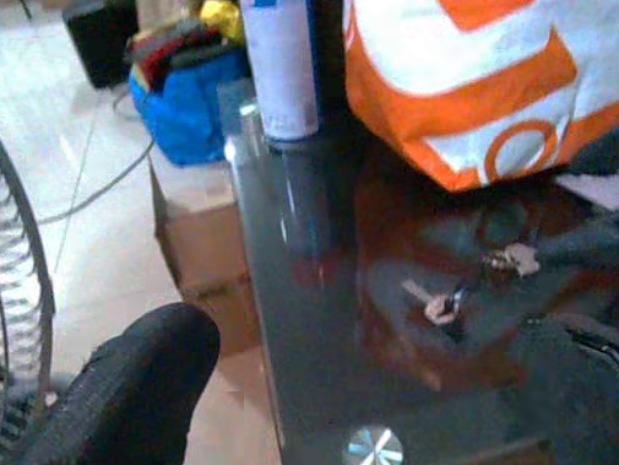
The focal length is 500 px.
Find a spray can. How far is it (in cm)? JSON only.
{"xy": [280, 36], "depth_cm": 42.4}
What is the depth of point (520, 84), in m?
0.347
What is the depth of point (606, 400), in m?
0.072
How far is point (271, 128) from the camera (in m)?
0.486
